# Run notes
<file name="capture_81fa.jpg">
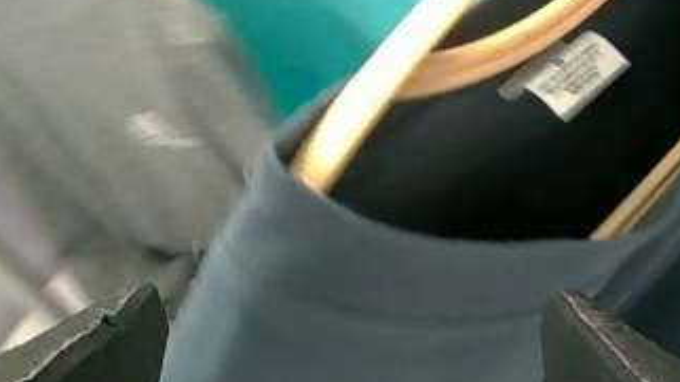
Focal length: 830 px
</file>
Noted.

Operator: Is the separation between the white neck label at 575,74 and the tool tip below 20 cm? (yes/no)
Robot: Yes
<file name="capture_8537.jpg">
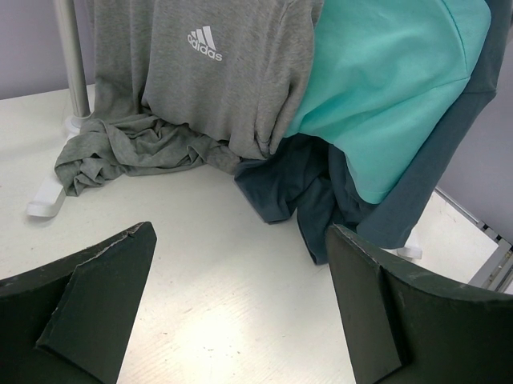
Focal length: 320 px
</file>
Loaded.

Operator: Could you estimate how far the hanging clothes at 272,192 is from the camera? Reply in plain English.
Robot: The scene depth at the hanging clothes at 272,192 is 51.5 cm.
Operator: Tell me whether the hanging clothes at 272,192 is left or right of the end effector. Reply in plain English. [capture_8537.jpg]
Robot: Relative to the gripper, the hanging clothes at 272,192 are on the right.
